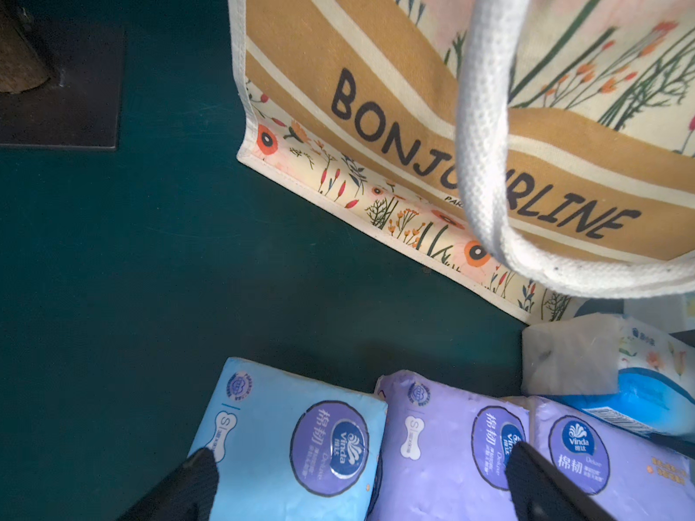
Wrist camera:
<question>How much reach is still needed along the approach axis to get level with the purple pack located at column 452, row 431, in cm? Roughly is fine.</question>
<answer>Roughly 6 cm.</answer>
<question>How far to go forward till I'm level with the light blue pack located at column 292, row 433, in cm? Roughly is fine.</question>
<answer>Roughly 4 cm ahead of the tips.</answer>
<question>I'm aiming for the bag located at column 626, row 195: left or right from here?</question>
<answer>The answer is right.</answer>
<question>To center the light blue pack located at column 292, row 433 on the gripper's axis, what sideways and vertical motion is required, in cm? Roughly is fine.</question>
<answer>You'd move 4 cm to the left and 5 cm down.</answer>
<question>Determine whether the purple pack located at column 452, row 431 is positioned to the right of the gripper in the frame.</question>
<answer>Yes.</answer>
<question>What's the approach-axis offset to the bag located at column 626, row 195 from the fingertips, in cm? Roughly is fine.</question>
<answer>I'd say 10 cm.</answer>
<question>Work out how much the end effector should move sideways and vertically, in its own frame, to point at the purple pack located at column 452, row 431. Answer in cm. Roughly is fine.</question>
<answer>To center the purple pack located at column 452, row 431 on the tool axis, the gripper moves 5 cm to the right and 7 cm down.</answer>
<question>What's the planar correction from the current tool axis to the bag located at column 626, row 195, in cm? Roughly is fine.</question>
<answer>The in-plane displacement from the gripper axis to the bag located at column 626, row 195 amounts to 15 cm to the right and 5 cm up.</answer>
